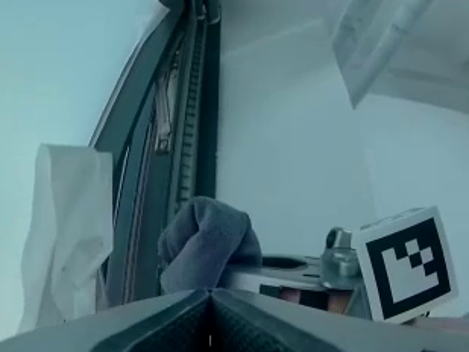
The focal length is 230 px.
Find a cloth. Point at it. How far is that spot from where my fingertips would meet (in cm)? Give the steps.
Where the fingertips would meet: pixel (222, 282), depth ≈ 11.0 cm
Cloth: pixel (211, 235), depth ≈ 17.4 cm
Forward = object depth - fingertip depth = 17.4 - 11.0 = 6.4 cm
Right of the fingertips ≈ -0.4 cm
Down from the fingertips ≈ -0.8 cm
Straight-line distance = sqrt(forward^2 + right^2 + down^2) = sqrt(6.4^2 + (-0.4)^2 + (-0.8)^2) = 6.5 cm
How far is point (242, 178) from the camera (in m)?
0.34
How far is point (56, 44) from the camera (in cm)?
20.8
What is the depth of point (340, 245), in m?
0.17
